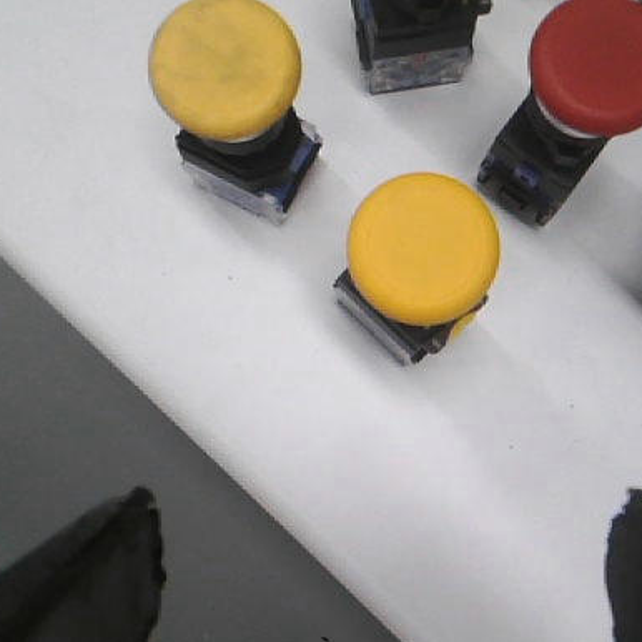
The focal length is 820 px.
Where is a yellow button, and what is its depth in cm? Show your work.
Location: (227, 64)
Edges: (150, 69), (300, 69)
Span in the image = 300 - 150 = 150 px
True span ≈ 3.7 cm
Distance = focal length · true span / span in the image = 820 · 3.7 / 150 = 20.2 cm
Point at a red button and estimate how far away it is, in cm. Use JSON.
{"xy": [604, 52], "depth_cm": 21.1}
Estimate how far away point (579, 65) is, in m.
0.210
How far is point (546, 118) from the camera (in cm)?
22.2
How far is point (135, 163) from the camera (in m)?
0.277
